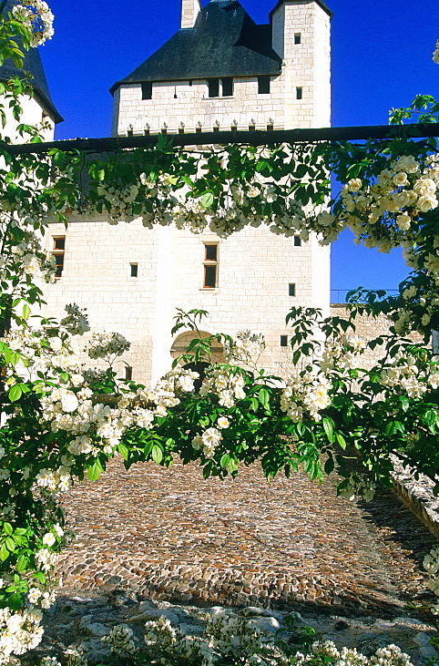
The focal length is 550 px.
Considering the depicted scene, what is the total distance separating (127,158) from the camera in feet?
8.99

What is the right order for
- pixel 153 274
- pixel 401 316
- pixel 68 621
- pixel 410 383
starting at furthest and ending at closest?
pixel 153 274, pixel 68 621, pixel 401 316, pixel 410 383

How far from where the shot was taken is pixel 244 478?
10.9 meters

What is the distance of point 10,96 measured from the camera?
2894 mm

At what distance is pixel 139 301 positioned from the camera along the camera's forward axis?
20796 millimetres

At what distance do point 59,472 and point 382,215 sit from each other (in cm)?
176

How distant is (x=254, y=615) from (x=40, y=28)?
404 centimetres

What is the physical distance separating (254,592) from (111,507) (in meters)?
3.64

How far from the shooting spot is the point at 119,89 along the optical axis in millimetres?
23687

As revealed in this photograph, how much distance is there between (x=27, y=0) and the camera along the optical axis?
9.48ft

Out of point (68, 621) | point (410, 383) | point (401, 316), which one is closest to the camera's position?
point (410, 383)

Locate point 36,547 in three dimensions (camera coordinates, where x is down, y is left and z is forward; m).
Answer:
(0.96, 0.81, 2.48)

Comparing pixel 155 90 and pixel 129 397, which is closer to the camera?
pixel 129 397

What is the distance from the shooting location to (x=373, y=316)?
2712 mm

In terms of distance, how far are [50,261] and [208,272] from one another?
1913 cm

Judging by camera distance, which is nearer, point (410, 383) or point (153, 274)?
point (410, 383)

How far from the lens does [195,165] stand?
2582 mm

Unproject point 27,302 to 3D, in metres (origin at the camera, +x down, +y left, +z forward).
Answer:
(-0.15, 0.90, 2.62)

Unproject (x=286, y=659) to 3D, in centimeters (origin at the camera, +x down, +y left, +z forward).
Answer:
(168, -35, 285)

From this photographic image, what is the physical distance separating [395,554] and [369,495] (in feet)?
13.4

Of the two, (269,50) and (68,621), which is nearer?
(68,621)

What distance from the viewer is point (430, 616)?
432cm

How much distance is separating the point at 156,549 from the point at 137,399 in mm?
4199
